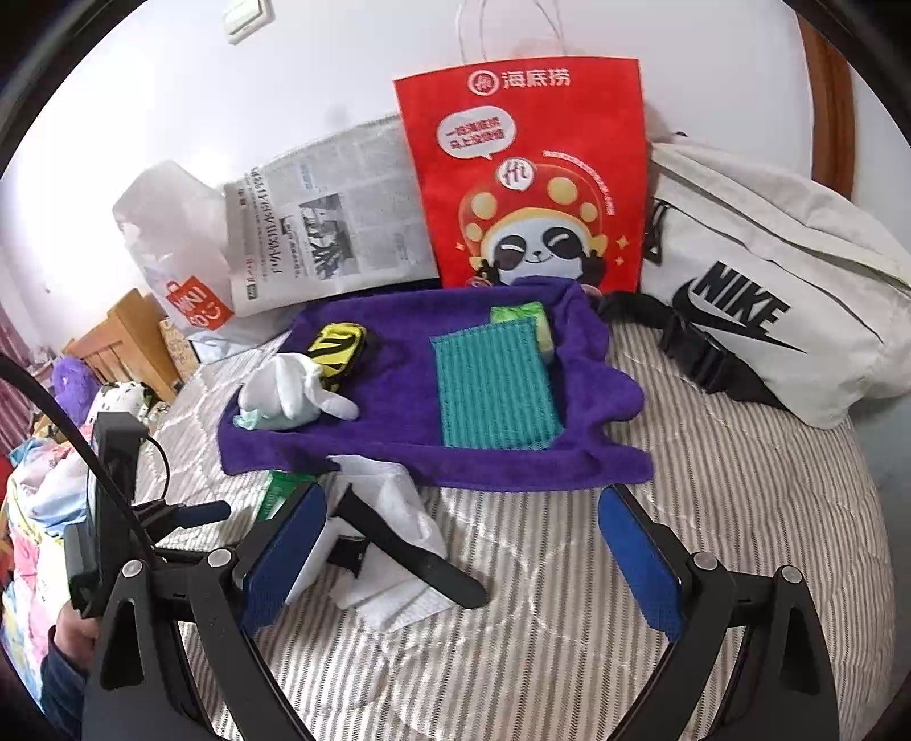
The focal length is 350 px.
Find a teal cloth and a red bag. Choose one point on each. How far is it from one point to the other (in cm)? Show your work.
Teal cloth: at (494, 383), depth ≈ 27.4 cm
Red bag: at (524, 171), depth ≈ 28.7 cm
Difference across the image ≈ 20.6 cm
Depth difference = 28.7 - 27.4 = 1.3 cm
Total distance = sqrt(difference across the image^2 + depth difference^2) = sqrt(20.6^2 + 1.3^2) = 20.6 cm
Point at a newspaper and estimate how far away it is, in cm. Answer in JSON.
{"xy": [331, 223], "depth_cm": 36.1}
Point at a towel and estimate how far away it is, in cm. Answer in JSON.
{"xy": [399, 434], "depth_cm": 29.3}
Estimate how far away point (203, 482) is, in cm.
30.1
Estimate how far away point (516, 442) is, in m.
0.249
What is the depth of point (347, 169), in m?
0.314
